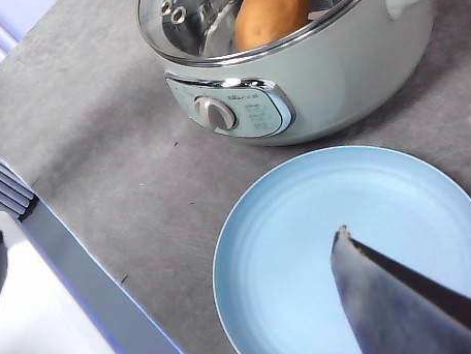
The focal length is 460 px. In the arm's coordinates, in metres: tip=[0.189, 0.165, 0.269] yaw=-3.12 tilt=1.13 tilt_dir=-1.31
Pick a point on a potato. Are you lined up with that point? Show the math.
Potato: pixel (273, 9)
Going straight down, the gripper lands: below the image
Offset right in the image ≈ 0.031 m
Offset up in the image ≈ 0.290 m
Image right, in the arm's axes = (cos(yaw), sin(yaw)) = (cos(-3.12), sin(-3.12)) = (-1.000, -0.022)
Image up, in the arm's axes = (-sin(yaw), cos(yaw)) = (0.022, -1.000)
Move = offset right · image right + offset up · image up = 0.031 · (-1.000, -0.022) + 0.290 · (0.022, -1.000) = (-0.025, -0.291) m
Goal = tip + move = (0.189, 0.165) + (-0.025, -0.291) = (0.164, -0.126) m
Length of the move = √((-0.025)² + (-0.291)²) = 0.292 m
Lined up (within 0.02 m)? 0.292 ≥ 0.02, so no
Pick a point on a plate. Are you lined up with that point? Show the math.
Plate: pixel (287, 259)
Going straight down, the gripper lands: below the image
Offset right in the image ≈ -0.012 m
Offset up in the image ≈ 0.115 m
Image right, in the arm's axes = (cos(yaw), sin(yaw)) = (cos(-3.12), sin(-3.12)) = (-1.000, -0.022)
Image up, in the arm's axes = (-sin(yaw), cos(yaw)) = (0.022, -1.000)
Move = offset right · image right + offset up · image up = -0.012 · (-1.000, -0.022) + 0.115 · (0.022, -1.000) = (0.015, -0.115) m
Goal = tip + move = (0.189, 0.165) + (0.015, -0.115) = (0.204, 0.050) m
Length of the move = √(0.015² + (-0.115)²) = 0.116 m
Lined up (within 0.02 m)? 0.116 ≥ 0.02, so no
